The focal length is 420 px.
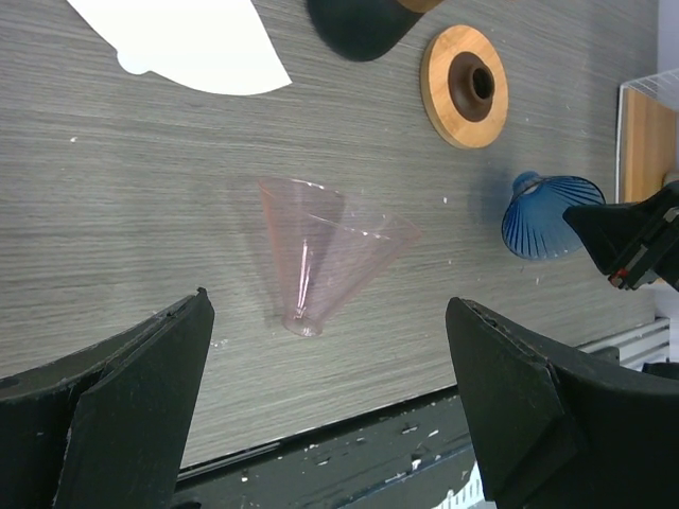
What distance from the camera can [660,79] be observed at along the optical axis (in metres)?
0.684

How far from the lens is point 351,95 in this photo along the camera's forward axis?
349 millimetres

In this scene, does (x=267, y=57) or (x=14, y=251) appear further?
(x=267, y=57)

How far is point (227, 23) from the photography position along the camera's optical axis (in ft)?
0.949

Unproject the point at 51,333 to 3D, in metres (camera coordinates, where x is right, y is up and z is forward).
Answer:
(-0.168, -0.045, 0.239)

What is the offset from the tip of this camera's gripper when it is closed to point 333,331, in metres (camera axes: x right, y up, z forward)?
(-0.002, -0.044, 0.197)

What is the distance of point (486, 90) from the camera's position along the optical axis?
41.7 centimetres

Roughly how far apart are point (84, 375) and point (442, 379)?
0.389 meters

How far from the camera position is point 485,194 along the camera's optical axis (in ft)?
1.471

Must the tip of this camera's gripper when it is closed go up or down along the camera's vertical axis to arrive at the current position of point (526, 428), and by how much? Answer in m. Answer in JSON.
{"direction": "down", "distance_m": 0.019}

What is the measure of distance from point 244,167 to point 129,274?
0.106 meters

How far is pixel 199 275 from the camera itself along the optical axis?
0.934ft

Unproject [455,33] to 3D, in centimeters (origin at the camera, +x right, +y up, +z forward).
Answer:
(11.1, 21.6, 39.9)

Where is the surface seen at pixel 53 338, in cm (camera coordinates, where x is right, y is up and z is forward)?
(-16.7, -4.8, 23.9)

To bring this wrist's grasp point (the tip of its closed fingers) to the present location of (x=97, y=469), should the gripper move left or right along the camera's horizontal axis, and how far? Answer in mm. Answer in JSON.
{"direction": "left", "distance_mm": 41}

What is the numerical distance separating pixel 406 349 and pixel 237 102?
258mm

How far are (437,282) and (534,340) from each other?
0.317 m

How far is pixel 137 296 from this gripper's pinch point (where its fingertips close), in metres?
0.170

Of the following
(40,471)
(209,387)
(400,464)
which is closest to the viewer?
(40,471)

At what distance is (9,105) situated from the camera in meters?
0.226

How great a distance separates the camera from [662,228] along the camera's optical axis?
318mm

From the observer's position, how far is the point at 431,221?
40.4 cm

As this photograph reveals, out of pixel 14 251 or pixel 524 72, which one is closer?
pixel 14 251

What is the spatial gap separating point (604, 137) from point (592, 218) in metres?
0.286

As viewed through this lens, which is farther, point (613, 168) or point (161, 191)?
point (613, 168)

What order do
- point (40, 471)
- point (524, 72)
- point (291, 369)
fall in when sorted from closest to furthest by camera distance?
point (40, 471)
point (291, 369)
point (524, 72)

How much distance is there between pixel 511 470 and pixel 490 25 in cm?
47.7
